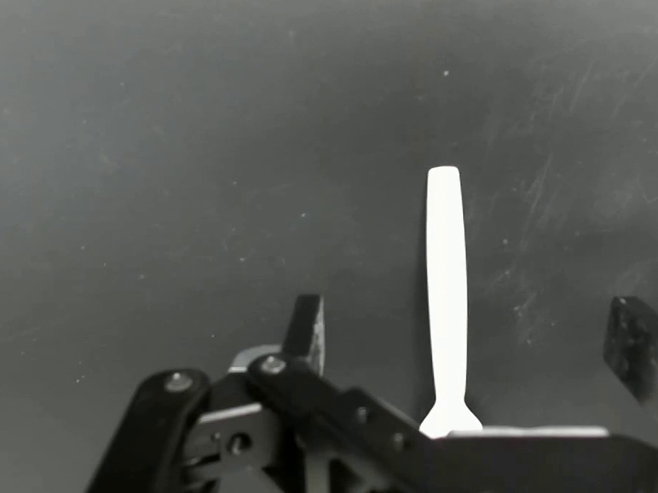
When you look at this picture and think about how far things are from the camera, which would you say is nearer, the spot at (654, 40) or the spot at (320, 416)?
The spot at (320, 416).

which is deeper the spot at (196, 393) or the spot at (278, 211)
The spot at (278, 211).

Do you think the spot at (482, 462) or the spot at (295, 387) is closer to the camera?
The spot at (482, 462).

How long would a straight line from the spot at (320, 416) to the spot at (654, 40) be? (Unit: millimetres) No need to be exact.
150 mm.

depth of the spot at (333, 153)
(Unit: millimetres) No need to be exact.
175 mm.

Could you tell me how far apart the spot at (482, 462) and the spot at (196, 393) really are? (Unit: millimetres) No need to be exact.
57 mm.

